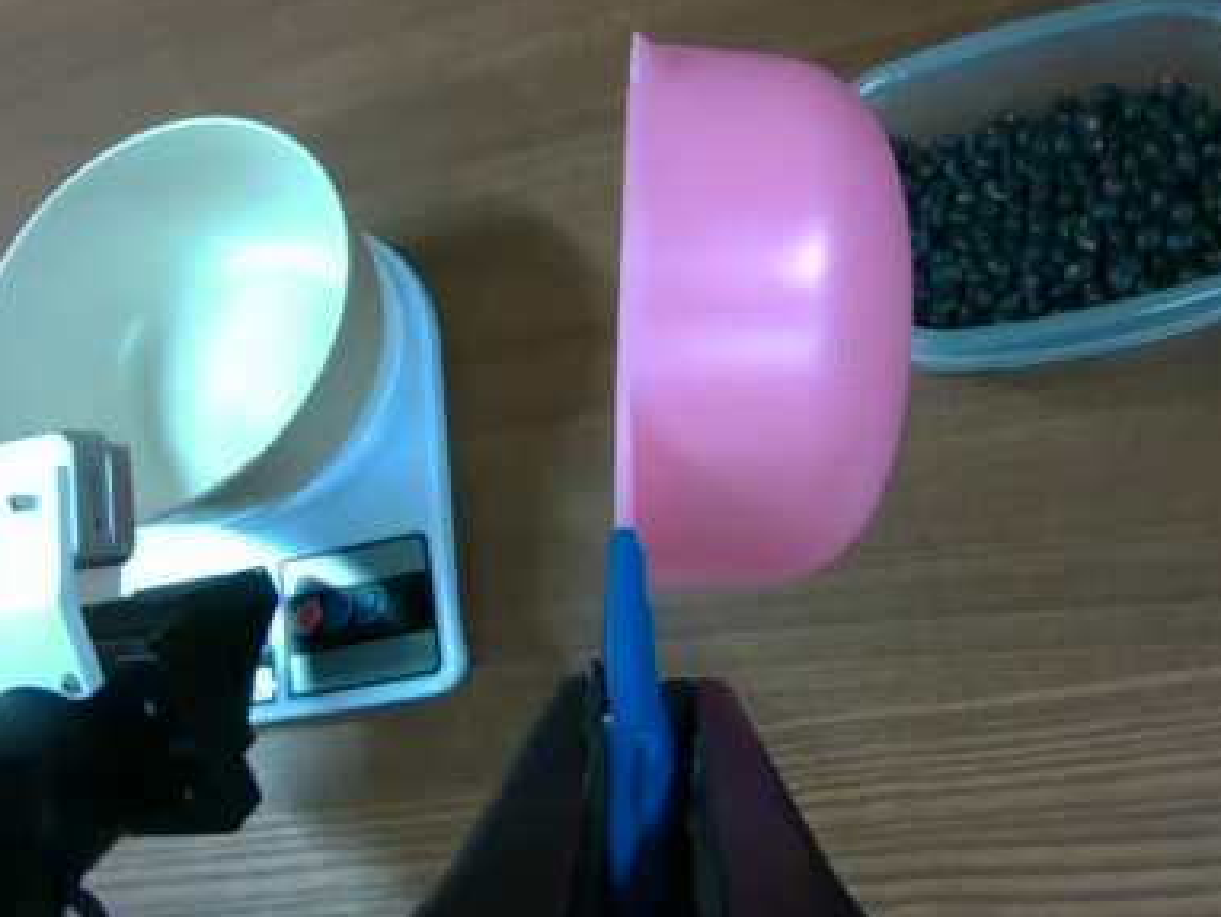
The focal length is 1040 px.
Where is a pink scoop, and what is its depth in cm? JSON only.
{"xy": [765, 238], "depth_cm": 11.2}
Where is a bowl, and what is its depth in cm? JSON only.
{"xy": [183, 314], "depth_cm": 46.0}
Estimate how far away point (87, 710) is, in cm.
29.4
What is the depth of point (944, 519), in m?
0.385
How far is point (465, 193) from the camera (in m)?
0.497
